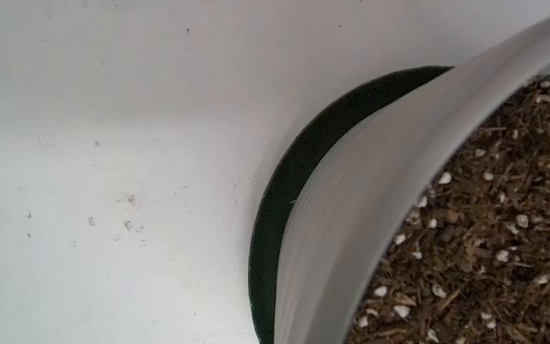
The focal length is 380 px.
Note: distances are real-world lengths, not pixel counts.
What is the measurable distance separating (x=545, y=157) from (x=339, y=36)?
13.3cm

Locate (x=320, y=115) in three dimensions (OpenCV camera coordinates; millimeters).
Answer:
(28, -32, 222)

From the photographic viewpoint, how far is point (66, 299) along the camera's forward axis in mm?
239

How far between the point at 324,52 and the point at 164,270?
0.161 metres

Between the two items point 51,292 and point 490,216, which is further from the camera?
point 51,292

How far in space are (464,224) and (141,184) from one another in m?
0.181

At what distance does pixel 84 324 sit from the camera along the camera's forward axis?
240 mm

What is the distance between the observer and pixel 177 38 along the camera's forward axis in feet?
0.759

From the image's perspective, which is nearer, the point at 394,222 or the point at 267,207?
the point at 394,222

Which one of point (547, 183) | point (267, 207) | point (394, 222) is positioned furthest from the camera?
point (267, 207)

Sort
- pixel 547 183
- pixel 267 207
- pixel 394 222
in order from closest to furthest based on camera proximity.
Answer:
pixel 394 222, pixel 547 183, pixel 267 207

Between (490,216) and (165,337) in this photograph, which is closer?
(490,216)

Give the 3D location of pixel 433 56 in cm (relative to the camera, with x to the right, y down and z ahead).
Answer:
(10.1, -6.9, 23.1)

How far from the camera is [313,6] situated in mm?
230

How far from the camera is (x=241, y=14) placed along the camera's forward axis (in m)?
0.231

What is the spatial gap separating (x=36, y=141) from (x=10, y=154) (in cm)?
1.7

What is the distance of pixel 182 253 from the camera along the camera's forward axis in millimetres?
237

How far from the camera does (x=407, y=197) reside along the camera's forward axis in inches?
2.54

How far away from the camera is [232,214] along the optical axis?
23.6 cm

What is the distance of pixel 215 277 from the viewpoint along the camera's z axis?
238 mm

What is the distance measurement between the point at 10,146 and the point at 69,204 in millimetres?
48

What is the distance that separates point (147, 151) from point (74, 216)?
2.28 inches

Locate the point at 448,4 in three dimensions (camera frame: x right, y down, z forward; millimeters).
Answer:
(110, -99, 229)
